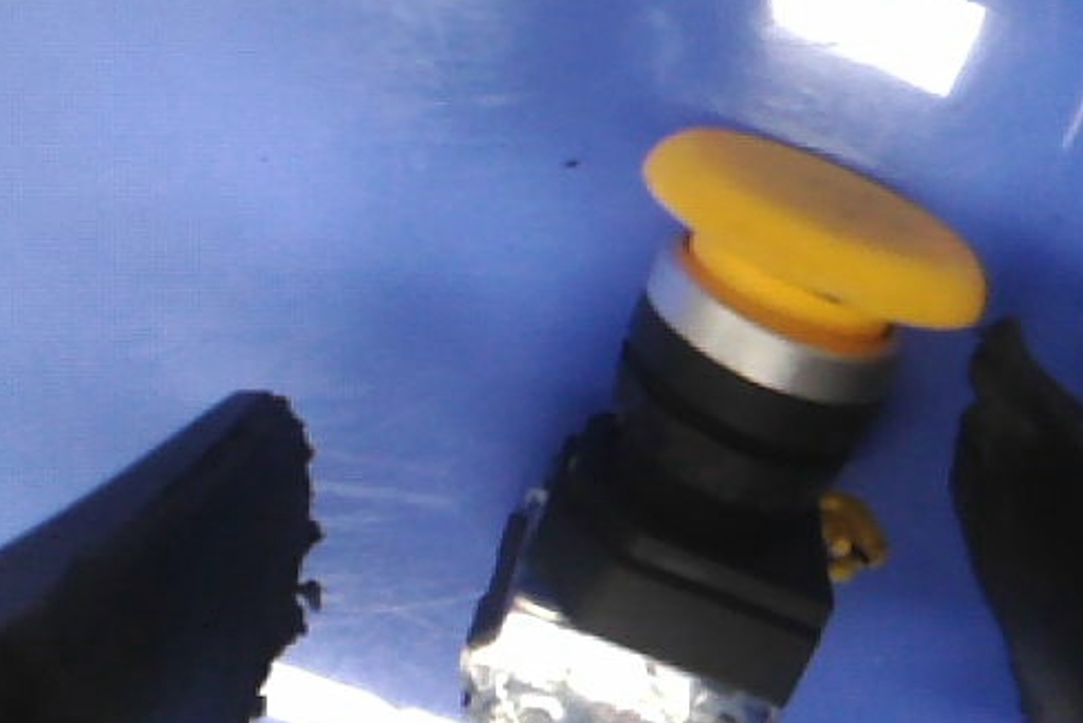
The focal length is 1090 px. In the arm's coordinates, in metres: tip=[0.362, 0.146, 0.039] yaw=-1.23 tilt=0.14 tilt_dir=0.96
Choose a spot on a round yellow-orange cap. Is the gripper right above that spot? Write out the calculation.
Round yellow-orange cap: at (808, 228)
Spot straight below the gripper: (629, 497)
Gap right in the picture ≈ 0.017 m
Gap up in the picture ≈ 0.031 m
Picture right, in the arm's axes = (cos(yaw), sin(yaw)) = (cos(-1.23), sin(-1.23)) = (0.334, -0.942)
Picture up, in the arm's axes = (-sin(yaw), cos(yaw)) = (0.942, 0.334)
Move = gap right × picture right + gap up × picture up = 0.017 × (0.334, -0.942) + 0.031 × (0.942, 0.334) = (0.035, -0.006) m
Goal = tip + move = (0.362, 0.146) + (0.035, -0.006) = (0.397, 0.140) m
Length of the move = √(0.035² + (-0.006)²) = 0.036 m
Lined up (within 0.02 m)? 0.036 ≥ 0.02, so no
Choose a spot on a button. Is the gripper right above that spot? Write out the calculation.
Button: at (752, 432)
Spot straight below the gripper: (629, 497)
Gap right in the picture ≈ 0.012 m
Gap up in the picture ≈ 0.011 m
Picture right, in the arm's axes = (cos(yaw), sin(yaw)) = (cos(-1.23), sin(-1.23)) = (0.334, -0.942)
Picture up, in the arm's axes = (-sin(yaw), cos(yaw)) = (0.942, 0.334)
Move = gap right × picture right + gap up × picture up = 0.012 × (0.334, -0.942) + 0.011 × (0.942, 0.334) = (0.014, -0.008) m
Goal = tip + move = (0.362, 0.146) + (0.014, -0.008) = (0.376, 0.138) m
Length of the move = √(0.014² + (-0.008)²) = 0.016 m
Lined up (within 0.02 m)? 0.016 < 0.02, so yes
